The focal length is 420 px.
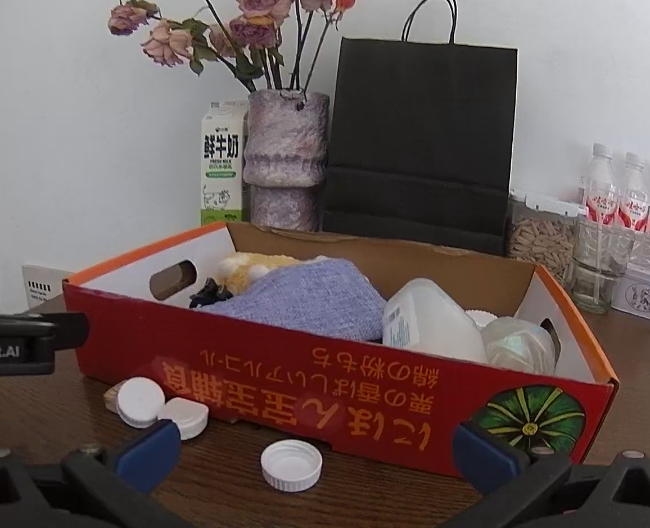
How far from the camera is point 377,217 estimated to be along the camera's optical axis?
583mm

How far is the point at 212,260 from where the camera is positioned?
1.338 feet

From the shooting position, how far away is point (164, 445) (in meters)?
0.102

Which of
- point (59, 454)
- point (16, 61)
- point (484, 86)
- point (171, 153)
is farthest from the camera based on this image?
point (16, 61)

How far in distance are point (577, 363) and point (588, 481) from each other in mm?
162

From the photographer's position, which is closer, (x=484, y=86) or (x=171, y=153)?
(x=484, y=86)

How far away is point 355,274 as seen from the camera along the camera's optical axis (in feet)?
1.091

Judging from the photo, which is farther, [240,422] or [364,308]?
[364,308]

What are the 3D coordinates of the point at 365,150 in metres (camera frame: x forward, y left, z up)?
(0.571, -0.056, 0.160)

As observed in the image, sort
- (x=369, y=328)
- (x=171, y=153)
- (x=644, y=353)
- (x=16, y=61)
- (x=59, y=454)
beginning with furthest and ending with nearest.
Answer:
(x=16, y=61) > (x=171, y=153) > (x=644, y=353) > (x=369, y=328) > (x=59, y=454)

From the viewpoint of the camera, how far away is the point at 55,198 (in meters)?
0.936

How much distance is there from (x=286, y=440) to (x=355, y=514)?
0.062 m

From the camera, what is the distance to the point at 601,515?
5.0 cm

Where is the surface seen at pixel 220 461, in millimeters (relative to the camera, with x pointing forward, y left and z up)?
(195, 55, -101)

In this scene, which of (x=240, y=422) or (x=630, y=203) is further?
(x=630, y=203)

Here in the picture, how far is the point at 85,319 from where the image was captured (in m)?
0.189

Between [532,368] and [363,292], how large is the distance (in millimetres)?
137

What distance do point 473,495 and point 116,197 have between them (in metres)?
0.922

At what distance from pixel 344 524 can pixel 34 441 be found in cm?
18.6

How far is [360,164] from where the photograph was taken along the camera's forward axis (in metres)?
0.577

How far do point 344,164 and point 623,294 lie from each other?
436mm

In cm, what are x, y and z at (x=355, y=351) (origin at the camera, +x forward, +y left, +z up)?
(18.4, -1.4, -3.9)

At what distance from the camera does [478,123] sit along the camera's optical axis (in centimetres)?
50.8
